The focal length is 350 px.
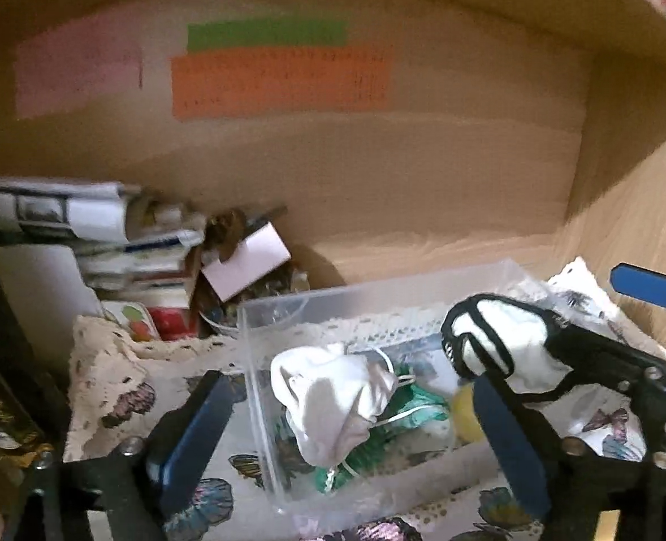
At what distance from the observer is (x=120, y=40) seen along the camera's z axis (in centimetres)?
21.7

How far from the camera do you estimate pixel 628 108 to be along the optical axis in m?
0.290

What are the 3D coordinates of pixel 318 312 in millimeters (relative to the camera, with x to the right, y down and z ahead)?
(-12, 35, 289)

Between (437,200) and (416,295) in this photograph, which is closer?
(416,295)

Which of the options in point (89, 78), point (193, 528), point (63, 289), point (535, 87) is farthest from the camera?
point (535, 87)

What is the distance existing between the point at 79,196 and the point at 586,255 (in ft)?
1.914

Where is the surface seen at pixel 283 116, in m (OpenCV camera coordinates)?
(-0.047, -0.144, 0.300)

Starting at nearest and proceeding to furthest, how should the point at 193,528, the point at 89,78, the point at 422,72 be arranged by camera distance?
the point at 193,528, the point at 89,78, the point at 422,72

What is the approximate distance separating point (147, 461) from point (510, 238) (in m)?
0.492

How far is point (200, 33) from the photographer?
9.37 inches

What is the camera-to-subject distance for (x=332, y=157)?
1.093 feet

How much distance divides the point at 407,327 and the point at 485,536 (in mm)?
206

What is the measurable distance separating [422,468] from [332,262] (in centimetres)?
27.6

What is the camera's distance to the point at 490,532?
0.502 ft

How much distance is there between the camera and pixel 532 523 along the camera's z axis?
0.496 ft

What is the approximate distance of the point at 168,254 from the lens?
22.2cm

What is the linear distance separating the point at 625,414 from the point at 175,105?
1.612 feet

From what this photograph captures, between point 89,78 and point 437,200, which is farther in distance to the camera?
point 437,200

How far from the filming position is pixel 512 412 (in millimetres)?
80

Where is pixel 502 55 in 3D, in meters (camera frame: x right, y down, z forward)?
(0.188, -0.250, 0.308)

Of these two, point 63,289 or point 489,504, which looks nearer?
point 489,504

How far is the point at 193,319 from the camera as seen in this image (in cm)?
27.2

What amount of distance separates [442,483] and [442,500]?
0.53 inches
